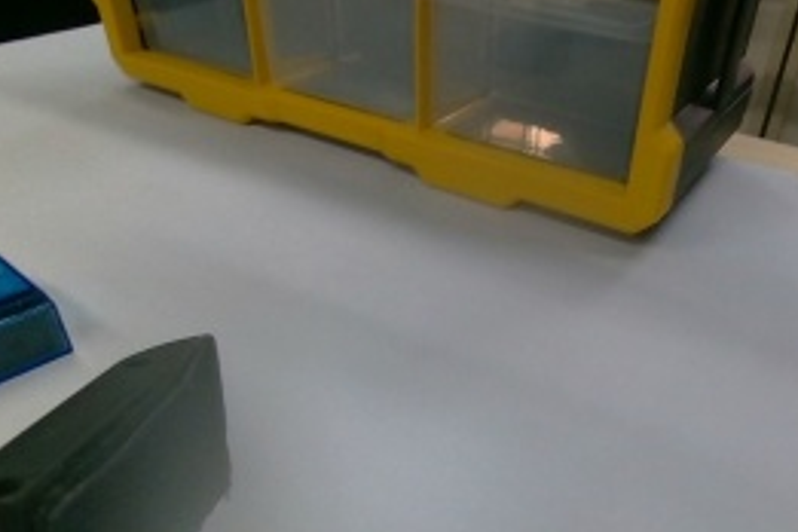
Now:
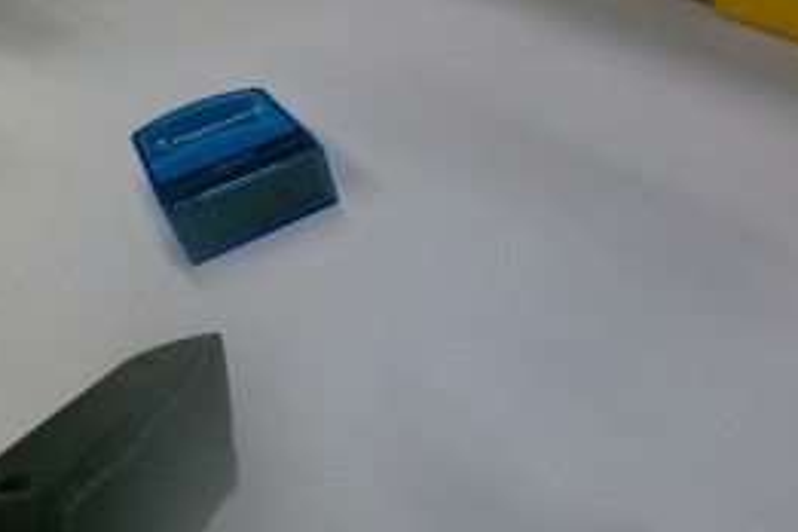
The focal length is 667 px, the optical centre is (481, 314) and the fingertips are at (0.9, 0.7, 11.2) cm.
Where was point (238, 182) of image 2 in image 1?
out of view
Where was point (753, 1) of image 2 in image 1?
[447, 173]
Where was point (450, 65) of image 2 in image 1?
[191, 228]
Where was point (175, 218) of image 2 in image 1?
out of view
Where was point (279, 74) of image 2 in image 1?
[17, 241]
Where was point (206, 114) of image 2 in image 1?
out of view
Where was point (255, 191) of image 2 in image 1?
out of view
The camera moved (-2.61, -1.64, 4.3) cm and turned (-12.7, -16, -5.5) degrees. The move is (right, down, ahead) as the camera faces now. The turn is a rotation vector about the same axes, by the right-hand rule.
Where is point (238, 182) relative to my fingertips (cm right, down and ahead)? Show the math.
In image 1: out of view, so can't triangulate
Depth ~ 19.7 cm
Right of the camera = (x - centre x) * depth / focal length = (238 - 481) * 19.7 / 667 = -7.2 cm
Down from the camera = (y - centre y) * depth / focal length = (182 - 314) * 19.7 / 667 = -3.9 cm
Offset = (right, down, depth) - fingertips = (-7.2, -3.9, 19.7) - (0.9, 0.7, 11.2) = (-8.1, -4.6, 8.5) cm
If I closed now, would that point be between the fingertips? no
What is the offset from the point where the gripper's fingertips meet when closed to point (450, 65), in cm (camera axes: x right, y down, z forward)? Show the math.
In image 1: (191, 228)
Lens distortion: small
Corrected for the turn = (191, 228) rotated by (12.7, 16, 5.5) degrees = (400, 64)
Parallax in x = 400 - 450 = -50 px
Pixels from centre = 400 - 481 = -81 px
Depth = (focal length * move right - pixels from centre * move ahead) / parallax = (667 * (-2.61) - (-81) * 4.3) / (-50) = (-1740.87 - (-348.3)) / (-50) = -1392.57 / (-50) = 27.9 cm
Right of the camera = (x - centre x) * depth / focal length = (450 - 481) * 27.9 / 667 = -1.3 cm
Down from the camera = (y - centre y) * depth / focal length = (65 - 314) * 27.9 / 667 = -10.4 cm
Offset = (right, down, depth) - fingertips = (-1.3, -10.4, 27.9) - (0.9, 0.7, 11.2) = (-2.2, -11.1, 16.7) cm
If I closed now, would that point be between the fingertips? no
